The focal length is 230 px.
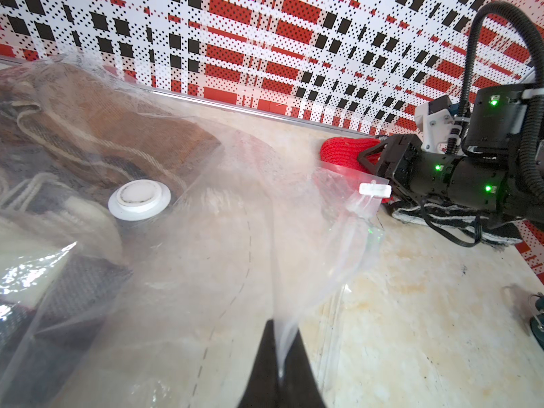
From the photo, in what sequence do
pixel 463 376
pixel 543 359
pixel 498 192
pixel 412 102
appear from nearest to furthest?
pixel 498 192 → pixel 463 376 → pixel 543 359 → pixel 412 102

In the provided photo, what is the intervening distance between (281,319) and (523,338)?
0.40 m

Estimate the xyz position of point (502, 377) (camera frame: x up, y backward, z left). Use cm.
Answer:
(-21.9, -30.1, -31.1)

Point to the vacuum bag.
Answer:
[196,265]

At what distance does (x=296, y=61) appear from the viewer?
45.6 centimetres

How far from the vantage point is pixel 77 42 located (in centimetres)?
39.0

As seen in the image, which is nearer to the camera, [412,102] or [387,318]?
[387,318]

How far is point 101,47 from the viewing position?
0.40 metres

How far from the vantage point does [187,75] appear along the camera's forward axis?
45.4 centimetres

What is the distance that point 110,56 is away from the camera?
41.1 cm

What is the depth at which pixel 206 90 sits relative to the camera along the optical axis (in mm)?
479

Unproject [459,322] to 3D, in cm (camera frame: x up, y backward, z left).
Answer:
(-16.3, -33.1, -27.8)

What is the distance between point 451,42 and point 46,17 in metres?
0.72

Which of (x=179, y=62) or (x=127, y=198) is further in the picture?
(x=179, y=62)

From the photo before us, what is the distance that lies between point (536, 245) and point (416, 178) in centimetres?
47.2

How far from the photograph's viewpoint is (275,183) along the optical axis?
0.37 metres

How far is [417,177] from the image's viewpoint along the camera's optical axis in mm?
319
